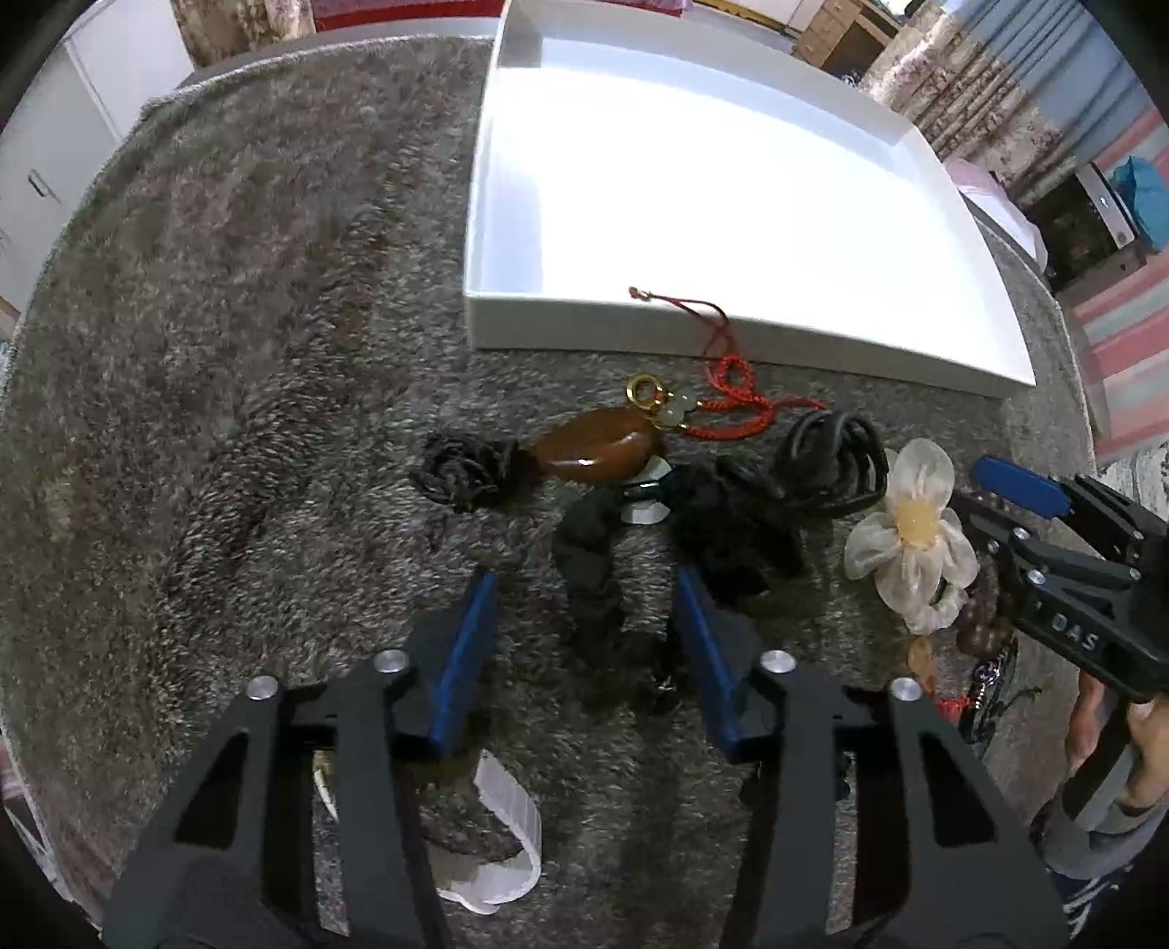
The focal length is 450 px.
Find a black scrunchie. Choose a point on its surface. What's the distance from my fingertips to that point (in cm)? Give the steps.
Where the fingertips would meet: pixel (581, 585), depth ≈ 13.1 cm
Black scrunchie: pixel (465, 472), depth ≈ 12.2 cm
Forward = object depth - fingertip depth = 12.2 - 13.1 = -0.9 cm
Right of the fingertips ≈ -3.2 cm
Down from the fingertips ≈ -3.3 cm
Total distance = sqrt(forward^2 + right^2 + down^2) = sqrt((-0.9)^2 + (-3.2)^2 + (-3.3)^2) = 4.7 cm
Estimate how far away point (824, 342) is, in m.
0.143
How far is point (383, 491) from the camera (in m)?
0.123
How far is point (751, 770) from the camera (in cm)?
12.3
